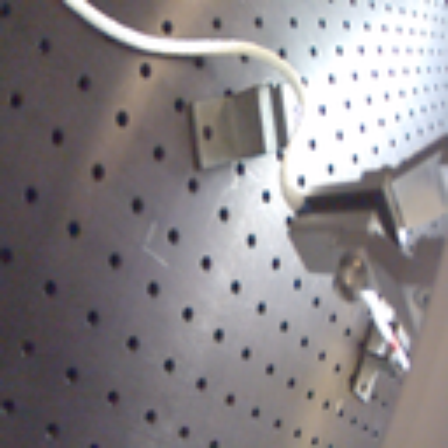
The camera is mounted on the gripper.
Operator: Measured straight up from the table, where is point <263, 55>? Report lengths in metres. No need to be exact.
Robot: 0.02
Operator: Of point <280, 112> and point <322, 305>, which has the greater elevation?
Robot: point <280, 112>
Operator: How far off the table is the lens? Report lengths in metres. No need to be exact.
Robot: 0.18
